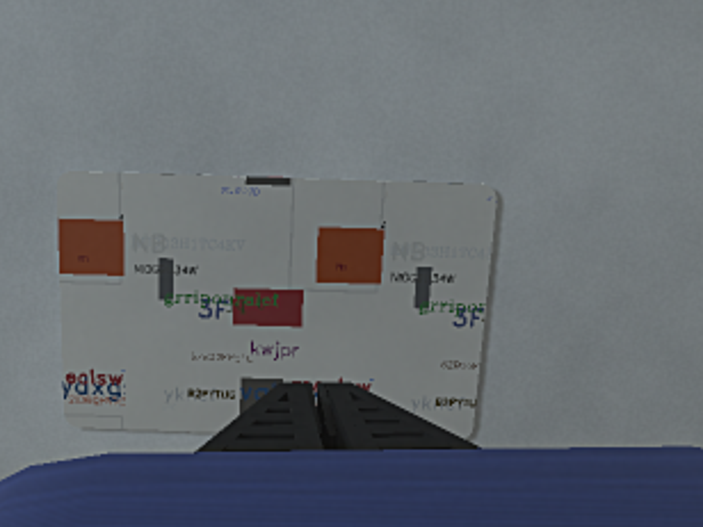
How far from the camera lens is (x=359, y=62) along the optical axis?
161 millimetres

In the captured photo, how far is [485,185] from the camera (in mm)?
167

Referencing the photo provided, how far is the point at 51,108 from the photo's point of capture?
157 mm

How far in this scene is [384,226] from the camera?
167mm

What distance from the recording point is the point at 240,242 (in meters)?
0.165

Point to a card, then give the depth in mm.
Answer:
(268, 295), 168 mm

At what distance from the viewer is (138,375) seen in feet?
0.553
